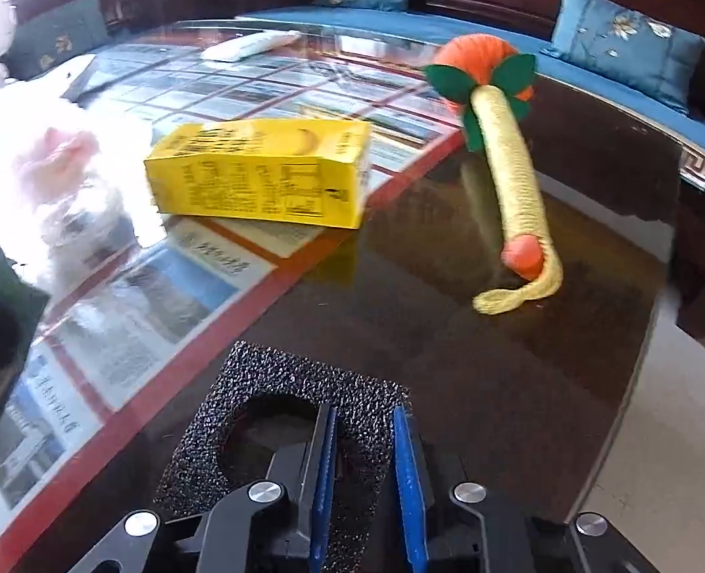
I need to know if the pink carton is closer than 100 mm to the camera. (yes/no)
pink carton not visible
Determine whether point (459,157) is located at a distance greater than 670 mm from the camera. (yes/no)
no
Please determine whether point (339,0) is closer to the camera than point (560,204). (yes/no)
no
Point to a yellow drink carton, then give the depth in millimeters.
(264,171), 189 mm
